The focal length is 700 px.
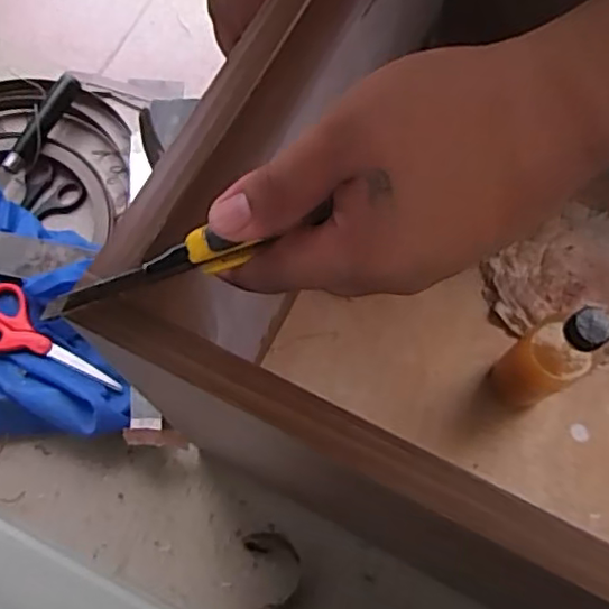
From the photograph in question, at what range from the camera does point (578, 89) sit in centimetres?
21.1

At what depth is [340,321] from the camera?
0.714 metres

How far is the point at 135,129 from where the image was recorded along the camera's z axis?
0.750 m

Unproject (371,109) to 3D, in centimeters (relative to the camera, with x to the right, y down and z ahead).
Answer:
(2.2, -6.4, 22.9)

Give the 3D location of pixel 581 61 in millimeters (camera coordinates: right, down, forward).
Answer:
(84, -74, 212)

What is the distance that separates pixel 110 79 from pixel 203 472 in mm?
464

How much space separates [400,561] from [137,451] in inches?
10.52

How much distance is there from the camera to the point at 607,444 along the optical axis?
2.237 feet

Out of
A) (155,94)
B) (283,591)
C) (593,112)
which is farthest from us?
(155,94)

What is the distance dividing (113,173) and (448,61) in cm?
59.9

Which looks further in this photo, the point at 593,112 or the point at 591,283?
the point at 591,283

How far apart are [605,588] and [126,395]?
1.629 feet

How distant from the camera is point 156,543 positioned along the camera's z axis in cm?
64.4

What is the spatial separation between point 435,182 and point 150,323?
0.420ft

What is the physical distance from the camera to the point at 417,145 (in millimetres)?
221

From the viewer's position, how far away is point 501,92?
0.218m

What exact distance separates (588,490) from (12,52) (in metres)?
0.791

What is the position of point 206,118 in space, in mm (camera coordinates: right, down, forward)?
(-43, -83, 307)

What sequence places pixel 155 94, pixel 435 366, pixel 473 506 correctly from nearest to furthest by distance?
pixel 473 506
pixel 435 366
pixel 155 94

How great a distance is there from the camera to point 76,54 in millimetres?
819

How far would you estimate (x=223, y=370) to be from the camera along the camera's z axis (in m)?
0.278

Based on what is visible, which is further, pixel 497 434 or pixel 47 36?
pixel 47 36

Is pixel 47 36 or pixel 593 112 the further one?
pixel 47 36
